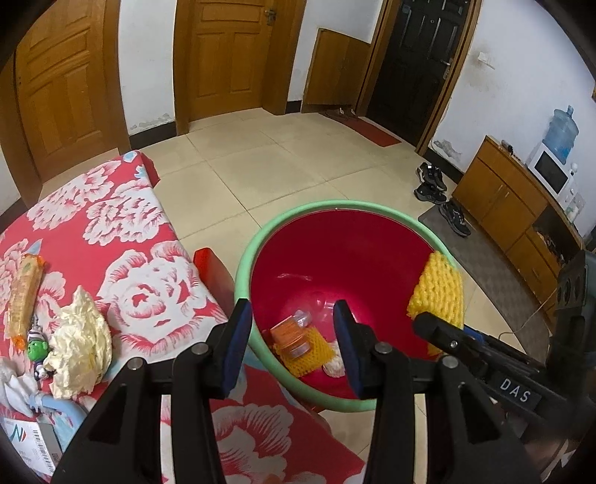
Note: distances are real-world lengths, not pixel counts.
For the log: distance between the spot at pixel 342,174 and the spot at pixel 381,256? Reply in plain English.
The distance is about 43.0 inches.

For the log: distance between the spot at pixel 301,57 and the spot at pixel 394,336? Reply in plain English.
The distance is about 81.5 inches.

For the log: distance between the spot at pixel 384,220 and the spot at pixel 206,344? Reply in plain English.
The distance is about 10.5 inches.

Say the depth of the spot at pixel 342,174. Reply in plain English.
I'd say 51.6 inches.

